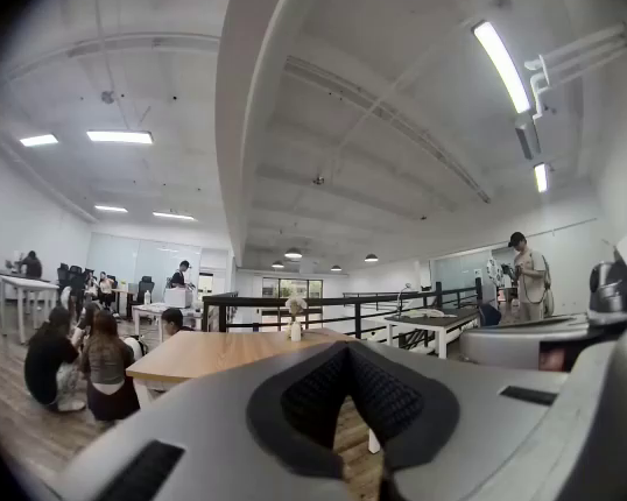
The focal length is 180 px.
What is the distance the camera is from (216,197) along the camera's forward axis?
477.6 centimetres

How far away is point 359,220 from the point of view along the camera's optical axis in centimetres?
613.8

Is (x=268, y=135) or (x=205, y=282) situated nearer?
(x=268, y=135)

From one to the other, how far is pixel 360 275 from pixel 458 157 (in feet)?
17.562

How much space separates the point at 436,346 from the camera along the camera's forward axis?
2.070 m

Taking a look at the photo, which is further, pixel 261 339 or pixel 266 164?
pixel 266 164

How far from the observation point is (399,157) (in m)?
2.980

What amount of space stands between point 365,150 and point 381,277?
4927 mm

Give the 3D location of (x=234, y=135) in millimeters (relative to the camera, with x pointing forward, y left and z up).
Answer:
(1138, 597, 840)

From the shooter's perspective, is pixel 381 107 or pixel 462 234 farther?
pixel 462 234

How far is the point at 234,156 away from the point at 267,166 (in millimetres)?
2443

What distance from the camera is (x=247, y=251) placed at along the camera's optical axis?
21.377 feet

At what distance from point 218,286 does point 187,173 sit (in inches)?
135.18

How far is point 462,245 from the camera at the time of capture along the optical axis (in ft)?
14.282

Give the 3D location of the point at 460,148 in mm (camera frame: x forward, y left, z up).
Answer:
(2201, -2524, 1854)

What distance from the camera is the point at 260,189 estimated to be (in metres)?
4.401

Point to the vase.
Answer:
(296,331)

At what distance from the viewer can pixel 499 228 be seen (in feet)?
11.017
